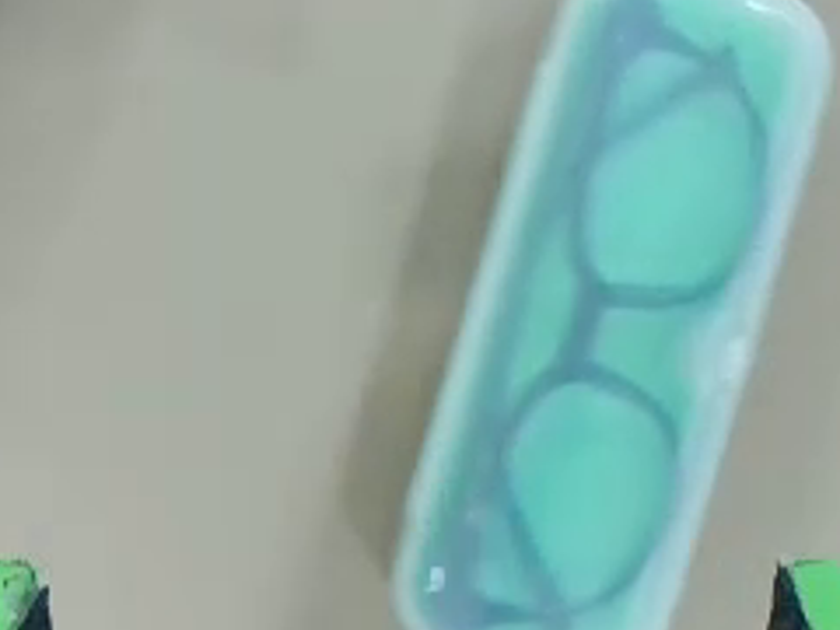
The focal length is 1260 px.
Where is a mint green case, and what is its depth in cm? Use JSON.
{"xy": [666, 131], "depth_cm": 26.4}
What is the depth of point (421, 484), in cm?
26.1
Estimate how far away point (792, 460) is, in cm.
29.8
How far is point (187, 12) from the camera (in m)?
0.27
